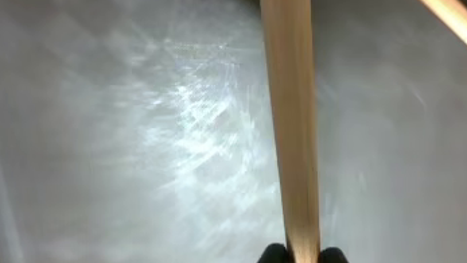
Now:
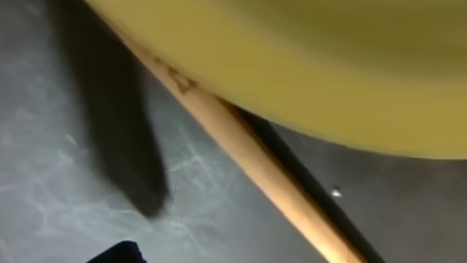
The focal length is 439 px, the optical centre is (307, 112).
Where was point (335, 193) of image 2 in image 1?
out of view
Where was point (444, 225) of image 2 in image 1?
out of view
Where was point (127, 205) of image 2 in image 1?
[368, 78]
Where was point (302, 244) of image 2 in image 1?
out of view
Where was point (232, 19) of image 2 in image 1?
out of view
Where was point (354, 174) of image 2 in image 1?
out of view
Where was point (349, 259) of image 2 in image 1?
out of view
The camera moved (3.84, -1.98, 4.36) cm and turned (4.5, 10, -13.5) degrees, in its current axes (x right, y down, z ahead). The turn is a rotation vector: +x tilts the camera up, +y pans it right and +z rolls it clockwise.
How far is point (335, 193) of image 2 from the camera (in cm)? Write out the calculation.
Same point in image 1: out of view, so can't triangulate
Depth ≈ 11.2 cm
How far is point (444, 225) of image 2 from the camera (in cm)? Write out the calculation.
Same point in image 1: out of view, so can't triangulate
Depth ≈ 12.4 cm
